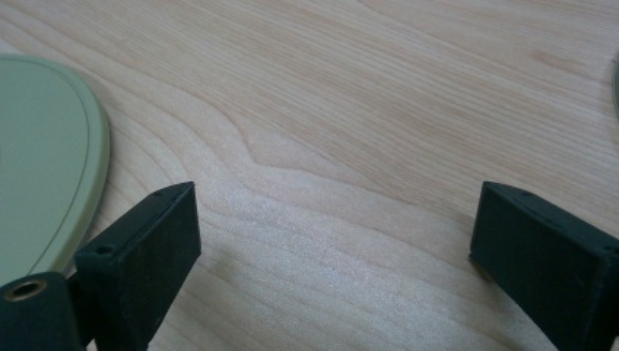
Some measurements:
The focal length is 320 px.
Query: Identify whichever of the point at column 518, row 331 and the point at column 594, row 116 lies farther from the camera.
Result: the point at column 594, row 116
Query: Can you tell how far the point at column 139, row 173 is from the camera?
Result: 12.4 centimeters
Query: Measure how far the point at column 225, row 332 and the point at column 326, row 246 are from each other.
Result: 4.0 centimeters
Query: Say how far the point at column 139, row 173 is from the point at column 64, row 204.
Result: 2.6 centimeters
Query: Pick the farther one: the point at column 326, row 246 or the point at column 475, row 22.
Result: the point at column 475, row 22
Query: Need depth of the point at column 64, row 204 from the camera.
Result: 11.0 centimeters
